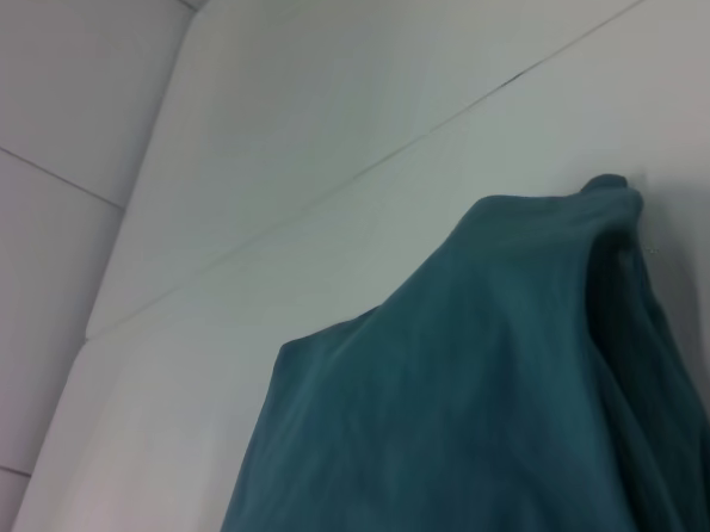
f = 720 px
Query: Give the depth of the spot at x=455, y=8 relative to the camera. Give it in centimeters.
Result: ~52.1 centimeters
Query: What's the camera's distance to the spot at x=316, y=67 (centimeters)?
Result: ~68.6 centimeters
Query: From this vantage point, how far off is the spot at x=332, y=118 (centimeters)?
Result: ~60.9 centimeters
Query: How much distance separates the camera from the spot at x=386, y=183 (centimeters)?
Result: ~49.4 centimeters
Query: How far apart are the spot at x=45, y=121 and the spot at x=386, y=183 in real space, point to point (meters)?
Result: ~0.717 meters
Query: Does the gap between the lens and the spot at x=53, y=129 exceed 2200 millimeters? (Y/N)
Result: N
